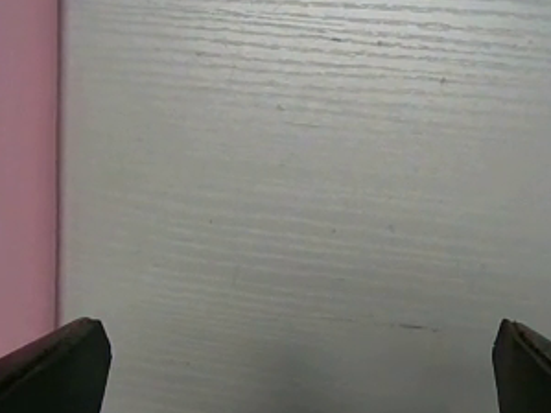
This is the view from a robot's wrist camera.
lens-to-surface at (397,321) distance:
0.237 metres
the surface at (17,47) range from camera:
0.247 metres
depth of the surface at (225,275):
0.243 metres
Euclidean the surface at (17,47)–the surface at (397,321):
0.154 metres
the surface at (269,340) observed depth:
0.243 metres
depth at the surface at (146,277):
0.247 metres
